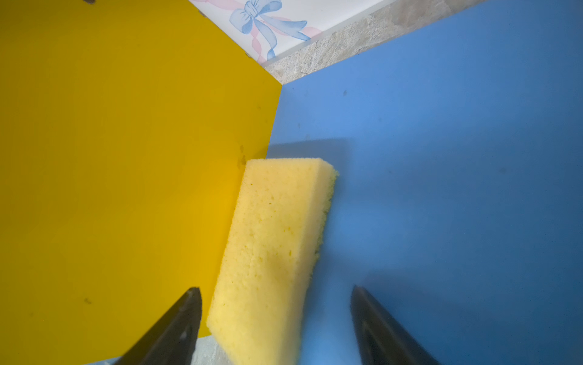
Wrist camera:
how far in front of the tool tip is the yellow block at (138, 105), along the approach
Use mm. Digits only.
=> 59
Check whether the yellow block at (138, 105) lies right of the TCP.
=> no
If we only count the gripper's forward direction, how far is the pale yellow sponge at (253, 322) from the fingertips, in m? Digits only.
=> 0.006
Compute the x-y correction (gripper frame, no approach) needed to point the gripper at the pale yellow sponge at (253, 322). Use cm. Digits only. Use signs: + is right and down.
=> [-1.1, 2.7]
